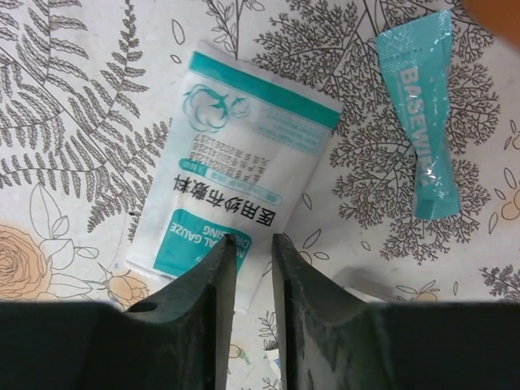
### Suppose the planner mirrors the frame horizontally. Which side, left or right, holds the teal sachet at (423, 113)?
left

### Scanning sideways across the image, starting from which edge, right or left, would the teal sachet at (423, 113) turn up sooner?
right

